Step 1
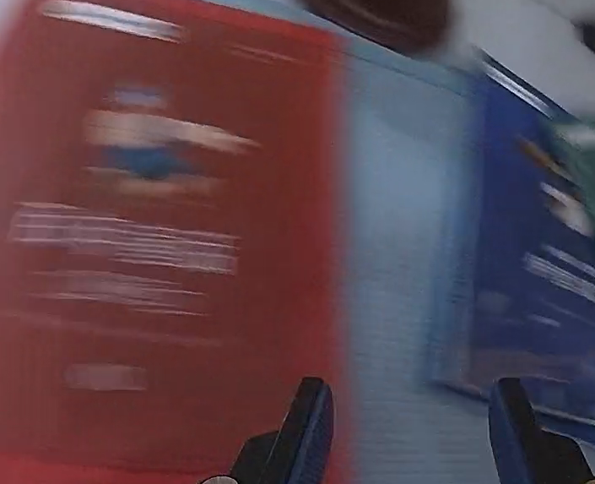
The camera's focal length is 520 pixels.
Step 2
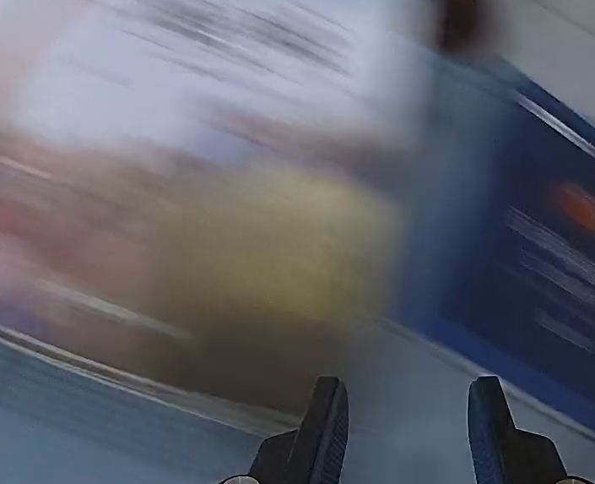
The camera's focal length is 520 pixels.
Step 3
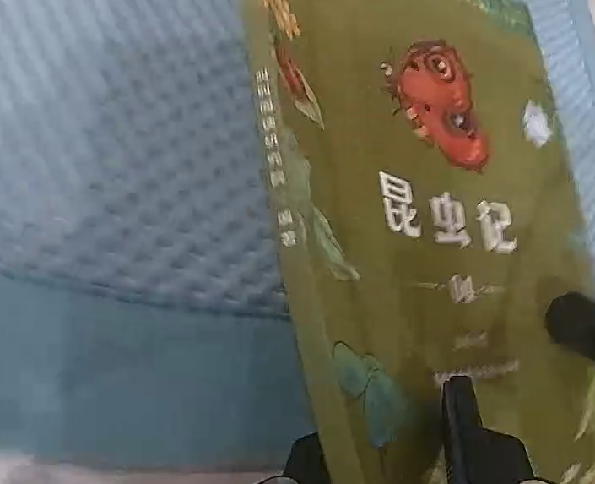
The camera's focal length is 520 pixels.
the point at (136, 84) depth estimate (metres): 0.120
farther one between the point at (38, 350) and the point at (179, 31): point at (179, 31)
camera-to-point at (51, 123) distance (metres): 0.108
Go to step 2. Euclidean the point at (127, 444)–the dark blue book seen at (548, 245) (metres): 0.226
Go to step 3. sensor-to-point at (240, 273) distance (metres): 0.125
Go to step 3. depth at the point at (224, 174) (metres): 0.128
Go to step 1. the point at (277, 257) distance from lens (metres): 0.195
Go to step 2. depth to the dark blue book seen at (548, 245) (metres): 0.256
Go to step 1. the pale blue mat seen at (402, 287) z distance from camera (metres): 0.226
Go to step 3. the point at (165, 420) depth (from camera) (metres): 0.108
